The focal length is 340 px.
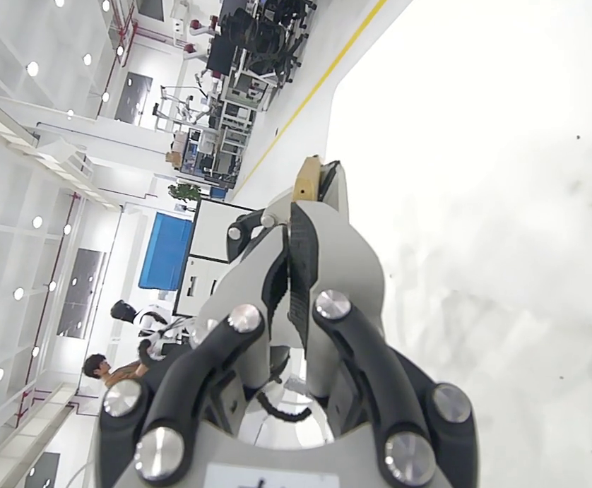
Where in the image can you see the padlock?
(308, 180)

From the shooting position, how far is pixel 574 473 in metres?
0.20

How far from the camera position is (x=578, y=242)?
215 mm

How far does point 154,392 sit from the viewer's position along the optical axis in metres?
0.09

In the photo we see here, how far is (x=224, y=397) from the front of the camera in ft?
0.31

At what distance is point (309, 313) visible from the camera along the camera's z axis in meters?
0.11

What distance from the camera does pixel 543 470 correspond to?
216mm

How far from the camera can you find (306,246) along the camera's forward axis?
13.0 centimetres

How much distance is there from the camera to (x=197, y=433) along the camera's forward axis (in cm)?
7.9
